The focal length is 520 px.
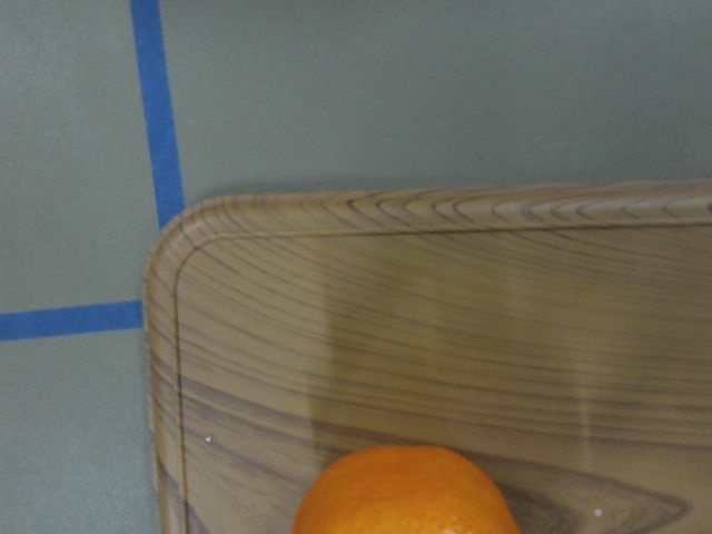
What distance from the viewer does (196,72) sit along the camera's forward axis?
0.179 m

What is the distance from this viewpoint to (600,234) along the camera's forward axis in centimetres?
16.8

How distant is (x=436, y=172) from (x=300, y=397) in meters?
0.089

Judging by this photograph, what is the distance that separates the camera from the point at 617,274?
16.9cm

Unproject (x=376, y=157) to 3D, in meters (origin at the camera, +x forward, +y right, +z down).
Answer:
(0.178, 0.007, -0.039)

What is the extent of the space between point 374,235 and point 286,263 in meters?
0.031

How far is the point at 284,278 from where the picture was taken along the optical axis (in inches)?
6.80

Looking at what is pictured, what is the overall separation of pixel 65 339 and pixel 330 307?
9.9 cm

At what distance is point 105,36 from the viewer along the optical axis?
180 mm

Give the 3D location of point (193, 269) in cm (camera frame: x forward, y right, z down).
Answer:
(17.4, -5.5, 0.0)

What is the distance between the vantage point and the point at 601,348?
171 mm

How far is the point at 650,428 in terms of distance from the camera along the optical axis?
0.172 meters

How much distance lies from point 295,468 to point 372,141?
0.378 feet

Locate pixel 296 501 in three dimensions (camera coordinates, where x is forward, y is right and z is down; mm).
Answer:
(178, -21, 80)

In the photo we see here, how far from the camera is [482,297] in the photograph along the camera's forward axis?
17.1 cm

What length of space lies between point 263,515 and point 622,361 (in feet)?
0.434

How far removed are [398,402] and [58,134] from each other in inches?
5.97

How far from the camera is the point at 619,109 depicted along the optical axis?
17.3cm
